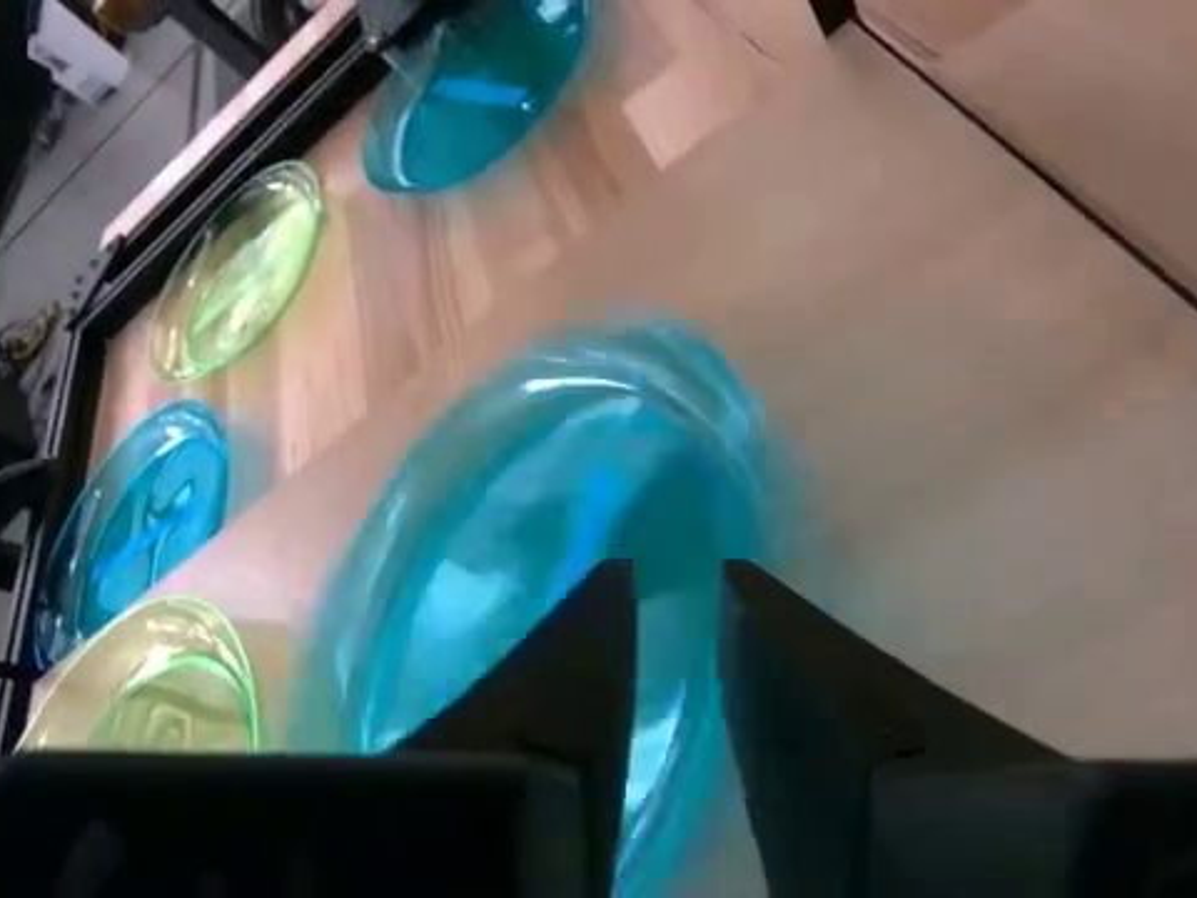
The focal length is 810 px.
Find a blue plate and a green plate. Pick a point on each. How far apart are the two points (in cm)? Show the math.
Blue plate: pixel (148, 507), depth ≈ 44.3 cm
Green plate: pixel (238, 275), depth ≈ 51.0 cm
Offset across the image ≈ 14.4 cm
Depth offset = 51.0 - 44.3 = 6.7 cm
Straight-line distance = √(offset across the image² + depth offset²) = √(14.4² + 6.7²) = 15.9 cm
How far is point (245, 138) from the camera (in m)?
0.563
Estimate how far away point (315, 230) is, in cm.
47.2
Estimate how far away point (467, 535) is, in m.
0.229
